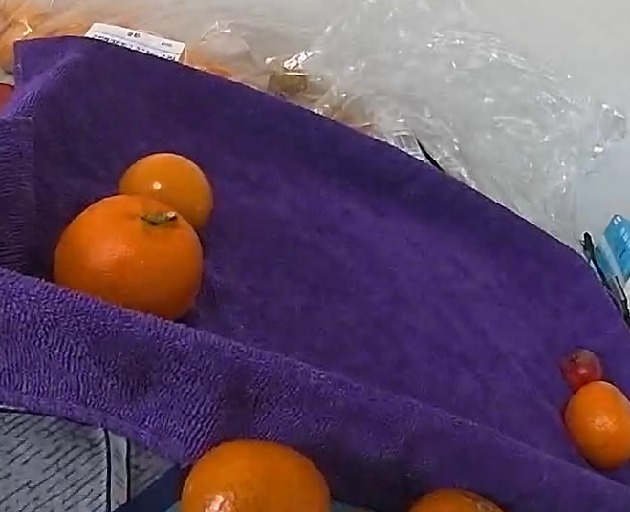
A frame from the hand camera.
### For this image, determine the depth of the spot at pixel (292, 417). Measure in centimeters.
13.8 centimeters

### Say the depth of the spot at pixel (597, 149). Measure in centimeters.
40.9 centimeters

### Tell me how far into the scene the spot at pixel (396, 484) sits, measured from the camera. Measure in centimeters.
15.1 centimeters

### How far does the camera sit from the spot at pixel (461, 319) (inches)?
10.9 inches

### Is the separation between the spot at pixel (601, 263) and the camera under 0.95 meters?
Yes

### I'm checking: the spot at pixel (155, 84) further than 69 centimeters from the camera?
No

